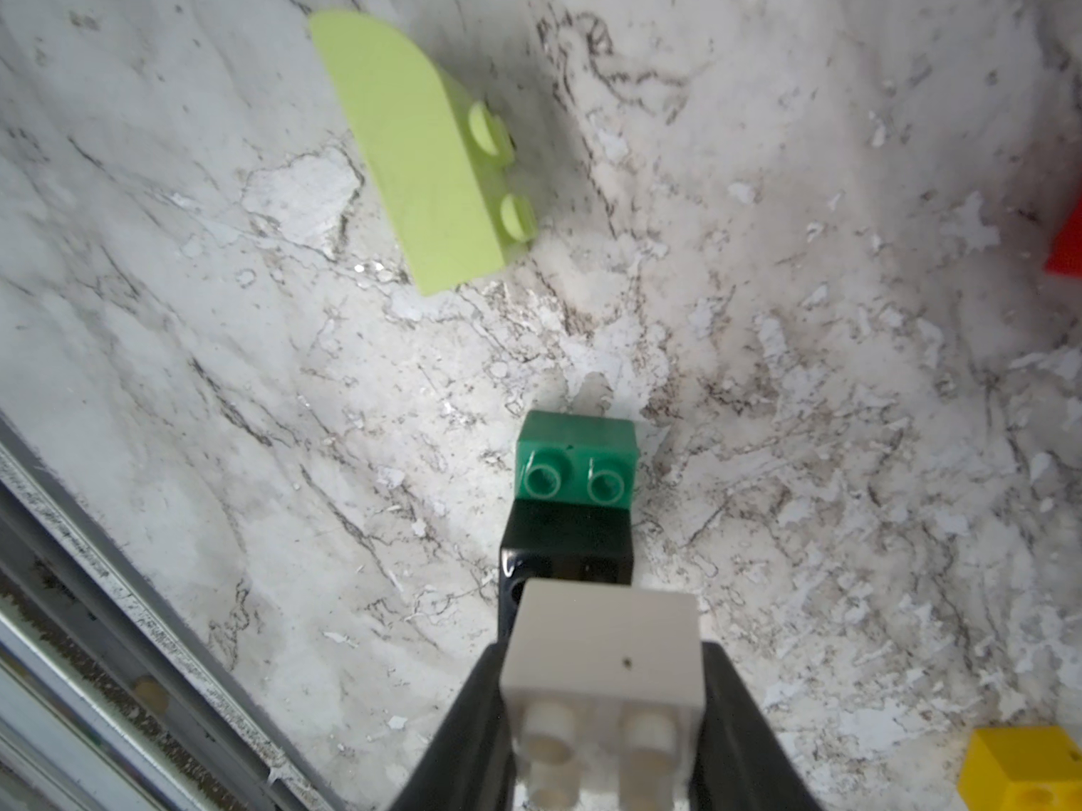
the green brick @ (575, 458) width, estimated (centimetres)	3
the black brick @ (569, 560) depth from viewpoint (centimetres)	11
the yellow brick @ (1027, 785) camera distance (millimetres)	161
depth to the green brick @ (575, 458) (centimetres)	12
